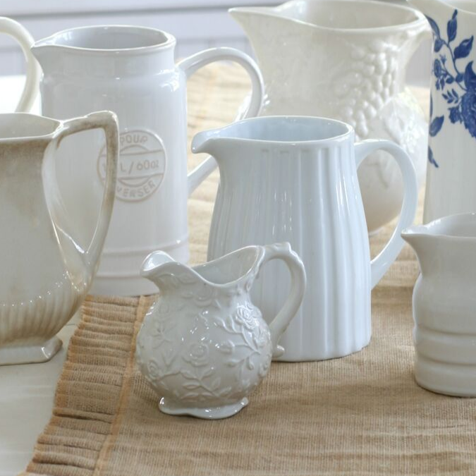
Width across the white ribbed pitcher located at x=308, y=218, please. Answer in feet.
0.5
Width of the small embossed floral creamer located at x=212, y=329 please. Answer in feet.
0.3
